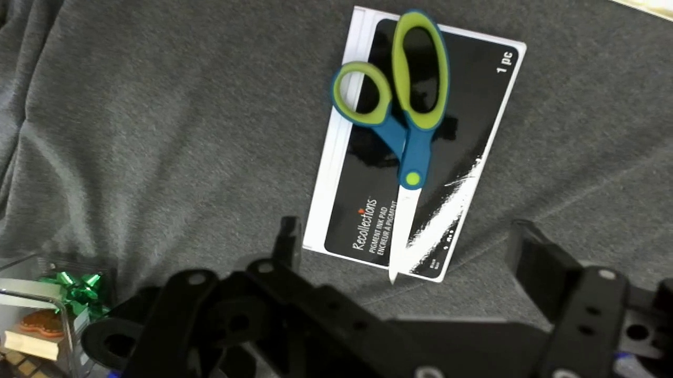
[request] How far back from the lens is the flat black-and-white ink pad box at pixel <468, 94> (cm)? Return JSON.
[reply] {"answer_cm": 28.9}
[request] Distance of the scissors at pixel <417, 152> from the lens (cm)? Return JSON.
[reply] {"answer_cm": 29.4}
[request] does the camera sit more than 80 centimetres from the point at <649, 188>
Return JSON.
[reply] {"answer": false}
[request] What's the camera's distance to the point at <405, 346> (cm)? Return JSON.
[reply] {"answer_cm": 7.5}
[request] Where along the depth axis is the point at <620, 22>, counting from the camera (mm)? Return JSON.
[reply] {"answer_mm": 273}
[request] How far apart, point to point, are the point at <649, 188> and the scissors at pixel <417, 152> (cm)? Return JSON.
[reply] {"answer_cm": 18.8}
